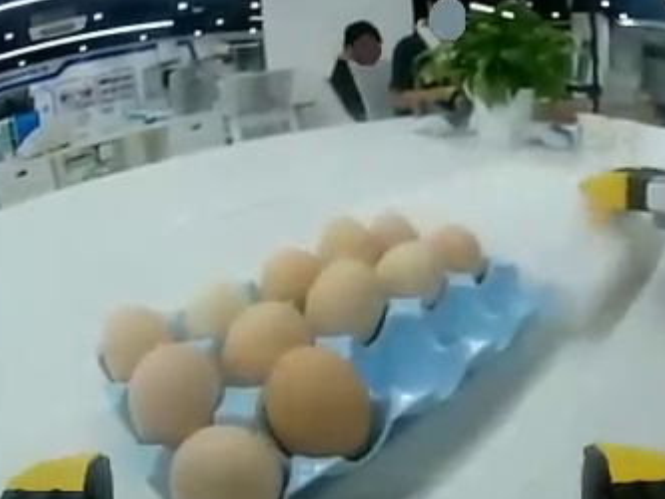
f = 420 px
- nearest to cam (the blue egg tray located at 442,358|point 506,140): The blue egg tray located at 442,358
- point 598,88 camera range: 176.4 cm
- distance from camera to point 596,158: 74.1 cm
